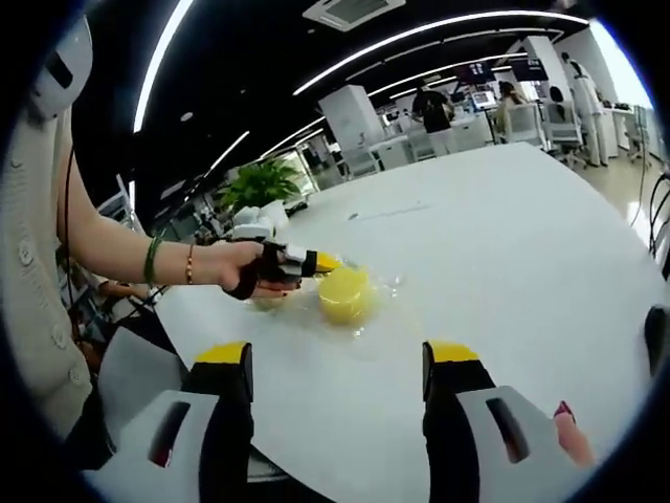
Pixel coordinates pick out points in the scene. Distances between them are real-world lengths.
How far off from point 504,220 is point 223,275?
0.469 m

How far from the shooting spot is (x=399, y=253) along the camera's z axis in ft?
1.285

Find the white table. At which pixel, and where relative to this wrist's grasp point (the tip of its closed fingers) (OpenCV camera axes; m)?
(523, 241), offset (0.274, -0.065, 0.120)

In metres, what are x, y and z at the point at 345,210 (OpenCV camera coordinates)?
(0.033, -0.135, 0.779)

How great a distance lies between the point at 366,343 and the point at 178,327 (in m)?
0.619

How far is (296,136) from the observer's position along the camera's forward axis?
5.451 meters

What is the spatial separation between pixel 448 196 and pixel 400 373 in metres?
0.463

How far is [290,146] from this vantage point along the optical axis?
553.4 centimetres

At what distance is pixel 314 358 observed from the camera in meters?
0.260

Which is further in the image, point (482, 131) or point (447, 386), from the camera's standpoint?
point (482, 131)

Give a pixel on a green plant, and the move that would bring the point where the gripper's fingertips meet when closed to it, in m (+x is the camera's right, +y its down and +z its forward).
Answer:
(257,183), offset (-0.346, -0.325, 0.734)

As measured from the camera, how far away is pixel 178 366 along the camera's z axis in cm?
35.8

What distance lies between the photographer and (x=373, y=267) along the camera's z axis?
1.274ft

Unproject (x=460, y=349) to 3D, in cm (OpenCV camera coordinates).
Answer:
(5.9, 4.9, 8.6)

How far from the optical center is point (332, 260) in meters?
0.351

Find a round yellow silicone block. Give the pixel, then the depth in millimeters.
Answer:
[343, 293], 295 millimeters

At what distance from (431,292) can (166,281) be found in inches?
14.59

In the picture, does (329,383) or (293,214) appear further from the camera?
(293,214)

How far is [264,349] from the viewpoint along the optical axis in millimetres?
314

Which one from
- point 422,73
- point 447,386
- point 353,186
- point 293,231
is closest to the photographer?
point 447,386
